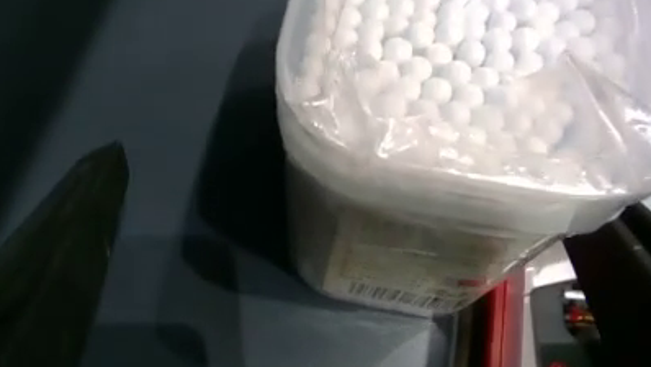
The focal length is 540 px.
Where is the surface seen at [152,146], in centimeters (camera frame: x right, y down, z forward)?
(-5.4, -1.1, 16.6)

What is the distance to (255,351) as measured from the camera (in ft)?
0.466

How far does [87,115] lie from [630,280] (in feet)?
0.507

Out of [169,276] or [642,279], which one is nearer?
[642,279]

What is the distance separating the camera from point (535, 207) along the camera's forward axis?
83 mm

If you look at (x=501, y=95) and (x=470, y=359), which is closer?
(x=501, y=95)

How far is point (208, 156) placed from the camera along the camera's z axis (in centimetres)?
16.5

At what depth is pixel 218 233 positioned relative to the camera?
15.6cm

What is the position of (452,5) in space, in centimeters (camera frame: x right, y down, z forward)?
(2.1, -2.9, 9.0)

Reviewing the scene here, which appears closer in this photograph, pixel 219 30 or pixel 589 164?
pixel 589 164

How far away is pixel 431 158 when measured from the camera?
0.082 m

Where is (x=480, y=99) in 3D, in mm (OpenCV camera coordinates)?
(24, -13, 86)

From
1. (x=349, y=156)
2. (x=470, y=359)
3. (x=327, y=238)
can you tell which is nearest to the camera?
(x=349, y=156)

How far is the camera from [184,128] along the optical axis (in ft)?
0.549

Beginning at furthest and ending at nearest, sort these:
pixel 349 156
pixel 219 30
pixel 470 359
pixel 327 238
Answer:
pixel 219 30, pixel 470 359, pixel 327 238, pixel 349 156

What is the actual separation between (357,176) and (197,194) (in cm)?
9.0

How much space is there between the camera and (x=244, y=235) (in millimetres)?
156

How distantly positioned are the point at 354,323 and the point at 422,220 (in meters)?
0.065

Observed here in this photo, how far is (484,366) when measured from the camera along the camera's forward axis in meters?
0.143

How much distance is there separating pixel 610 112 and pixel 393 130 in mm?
33

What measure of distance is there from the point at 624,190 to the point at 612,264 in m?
0.029

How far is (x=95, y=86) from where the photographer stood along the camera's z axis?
17.5 centimetres
